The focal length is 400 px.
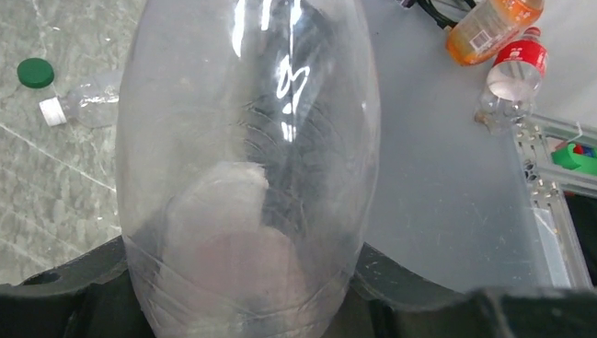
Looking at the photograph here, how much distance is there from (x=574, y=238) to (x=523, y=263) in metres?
0.13

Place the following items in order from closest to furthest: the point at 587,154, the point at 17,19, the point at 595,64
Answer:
the point at 17,19 < the point at 587,154 < the point at 595,64

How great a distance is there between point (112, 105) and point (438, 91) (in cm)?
55.9

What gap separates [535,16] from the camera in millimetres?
714

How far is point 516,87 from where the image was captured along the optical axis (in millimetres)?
743

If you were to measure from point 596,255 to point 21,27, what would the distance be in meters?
0.97

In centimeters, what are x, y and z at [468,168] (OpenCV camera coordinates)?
(28.4, -0.2, 69.1)

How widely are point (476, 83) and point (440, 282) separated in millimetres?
420

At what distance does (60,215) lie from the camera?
42.0 cm

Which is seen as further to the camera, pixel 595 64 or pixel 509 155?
pixel 595 64

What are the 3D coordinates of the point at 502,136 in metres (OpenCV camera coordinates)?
(0.374, -0.060, 0.760)

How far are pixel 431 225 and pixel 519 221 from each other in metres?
0.18

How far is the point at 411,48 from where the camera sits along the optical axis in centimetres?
77.0

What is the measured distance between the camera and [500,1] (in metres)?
0.71

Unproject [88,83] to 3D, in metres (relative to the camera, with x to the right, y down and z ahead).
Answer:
(-0.259, -0.106, 0.467)

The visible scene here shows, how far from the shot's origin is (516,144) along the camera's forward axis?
0.77 metres

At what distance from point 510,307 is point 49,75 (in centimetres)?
56.3

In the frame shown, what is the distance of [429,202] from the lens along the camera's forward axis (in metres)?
0.63

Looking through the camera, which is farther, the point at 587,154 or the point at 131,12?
the point at 587,154

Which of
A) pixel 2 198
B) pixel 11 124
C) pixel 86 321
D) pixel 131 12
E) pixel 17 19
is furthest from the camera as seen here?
pixel 131 12

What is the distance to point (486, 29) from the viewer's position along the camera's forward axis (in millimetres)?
735

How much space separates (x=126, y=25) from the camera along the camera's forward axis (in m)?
0.56

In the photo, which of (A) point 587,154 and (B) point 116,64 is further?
(A) point 587,154
